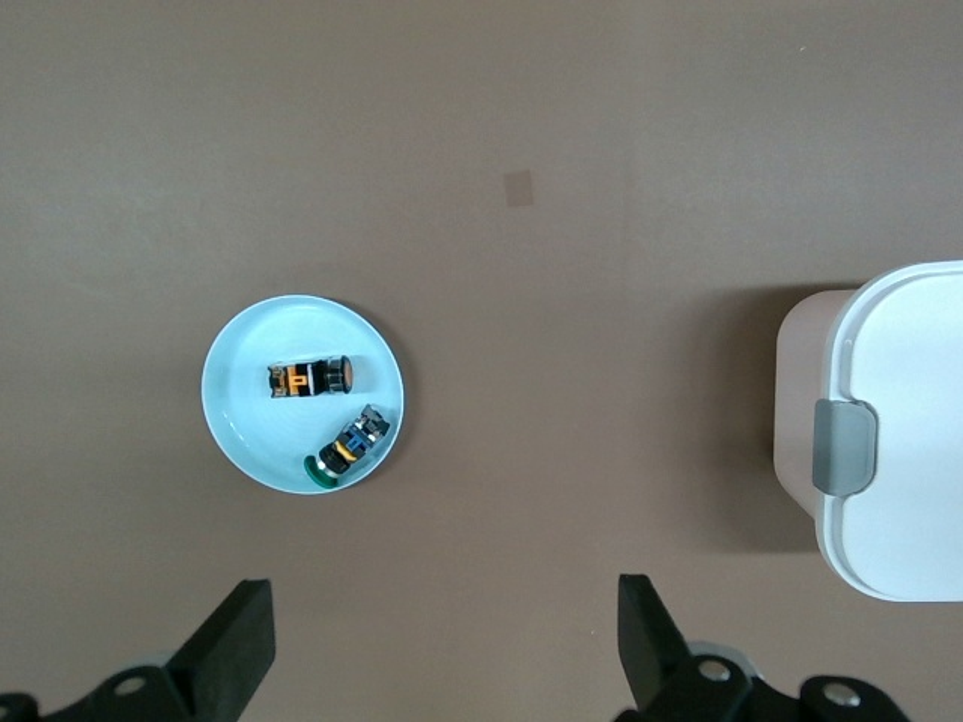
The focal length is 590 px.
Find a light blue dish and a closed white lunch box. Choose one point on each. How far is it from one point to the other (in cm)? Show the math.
Light blue dish: pixel (249, 429), depth ≈ 54.8 cm
Closed white lunch box: pixel (905, 452), depth ≈ 38.3 cm
Offset across the image ≈ 50.1 cm
Depth offset = 54.8 − 38.3 = 16.5 cm
Distance = √(offset across the image² + depth offset²) = √(50.1² + 16.5²) = 52.7 cm
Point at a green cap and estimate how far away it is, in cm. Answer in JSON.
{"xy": [348, 444], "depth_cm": 51.6}
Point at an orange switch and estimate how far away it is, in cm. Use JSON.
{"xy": [309, 376], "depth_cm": 50.5}
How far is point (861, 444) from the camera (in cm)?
38.2
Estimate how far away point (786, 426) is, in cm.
49.3
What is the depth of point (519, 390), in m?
0.541
